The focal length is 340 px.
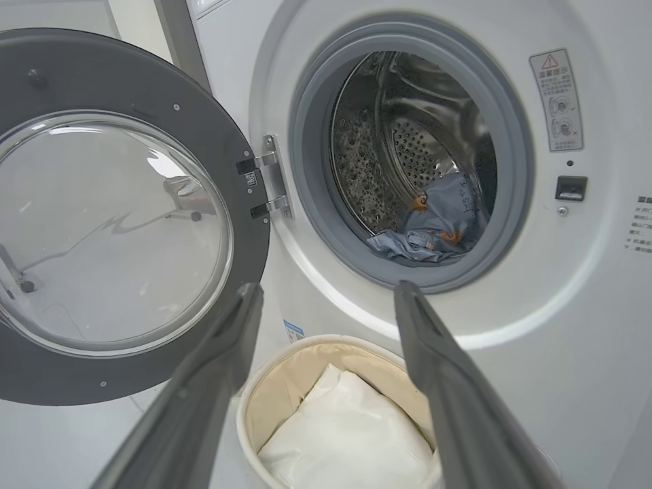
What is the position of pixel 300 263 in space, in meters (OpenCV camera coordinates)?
(-0.048, 0.036, 0.619)

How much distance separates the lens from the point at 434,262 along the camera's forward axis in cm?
51.5

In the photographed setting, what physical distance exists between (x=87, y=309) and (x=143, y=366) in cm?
12.2

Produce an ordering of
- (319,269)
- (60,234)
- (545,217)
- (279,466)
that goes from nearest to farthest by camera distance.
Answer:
1. (545,217)
2. (60,234)
3. (279,466)
4. (319,269)

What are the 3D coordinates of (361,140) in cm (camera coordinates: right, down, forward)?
(8.2, -24.2, 77.7)

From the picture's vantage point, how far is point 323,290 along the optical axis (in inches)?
23.84

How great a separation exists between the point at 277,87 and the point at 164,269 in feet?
1.01

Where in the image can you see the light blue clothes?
[438,225]

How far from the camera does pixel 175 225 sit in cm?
47.2

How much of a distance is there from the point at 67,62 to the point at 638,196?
565 millimetres

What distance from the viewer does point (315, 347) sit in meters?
0.61

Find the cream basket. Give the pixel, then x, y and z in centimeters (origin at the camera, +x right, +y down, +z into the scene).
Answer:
[276,394], at (-8.5, 25.8, 57.4)

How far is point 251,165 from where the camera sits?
530mm

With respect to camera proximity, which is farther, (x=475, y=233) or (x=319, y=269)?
(x=319, y=269)

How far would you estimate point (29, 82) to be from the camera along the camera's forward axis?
1.120 feet

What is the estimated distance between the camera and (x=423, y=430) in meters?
0.53

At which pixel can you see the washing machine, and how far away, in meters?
(629, 326), 0.297 meters

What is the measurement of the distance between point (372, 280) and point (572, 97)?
0.34 metres

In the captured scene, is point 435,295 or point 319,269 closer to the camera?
point 435,295

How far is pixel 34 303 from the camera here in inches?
15.28
